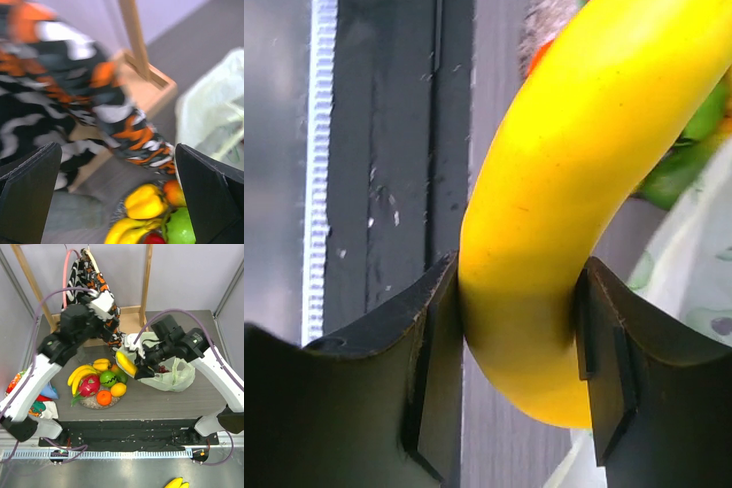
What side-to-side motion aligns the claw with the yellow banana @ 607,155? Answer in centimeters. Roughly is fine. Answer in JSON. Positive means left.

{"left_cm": -2}

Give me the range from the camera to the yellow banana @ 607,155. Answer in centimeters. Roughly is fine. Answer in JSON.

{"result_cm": 9}

